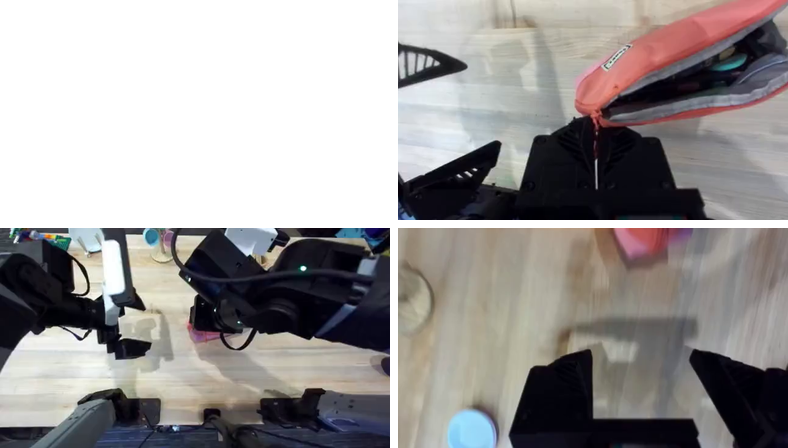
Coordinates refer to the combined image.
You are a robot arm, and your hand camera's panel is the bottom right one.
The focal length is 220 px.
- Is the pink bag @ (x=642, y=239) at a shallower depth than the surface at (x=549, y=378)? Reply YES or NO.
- NO
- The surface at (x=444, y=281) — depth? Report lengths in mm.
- 368mm
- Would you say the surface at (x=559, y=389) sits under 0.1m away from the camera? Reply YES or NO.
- NO
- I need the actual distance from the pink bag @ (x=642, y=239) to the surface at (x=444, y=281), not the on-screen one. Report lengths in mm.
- 322mm
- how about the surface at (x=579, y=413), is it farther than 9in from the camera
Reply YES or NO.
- NO
